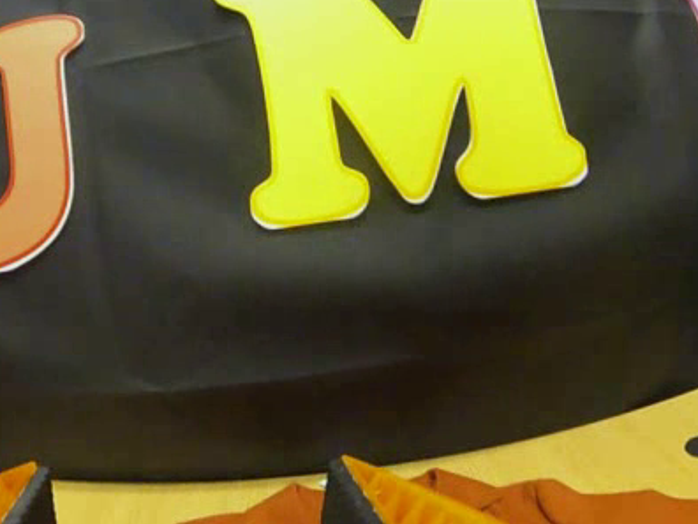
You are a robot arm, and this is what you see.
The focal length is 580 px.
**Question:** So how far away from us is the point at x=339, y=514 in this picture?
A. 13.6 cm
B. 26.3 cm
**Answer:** A.

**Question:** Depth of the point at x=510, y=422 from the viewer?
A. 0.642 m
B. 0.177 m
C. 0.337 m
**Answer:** A.

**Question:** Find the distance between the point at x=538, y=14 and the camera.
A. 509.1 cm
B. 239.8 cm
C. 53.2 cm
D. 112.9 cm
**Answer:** C.

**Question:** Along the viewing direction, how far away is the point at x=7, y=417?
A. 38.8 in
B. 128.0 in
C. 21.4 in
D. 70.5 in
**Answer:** C.

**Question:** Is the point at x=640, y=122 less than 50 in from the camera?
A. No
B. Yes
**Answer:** B.

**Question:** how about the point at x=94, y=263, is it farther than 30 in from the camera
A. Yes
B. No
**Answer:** B.

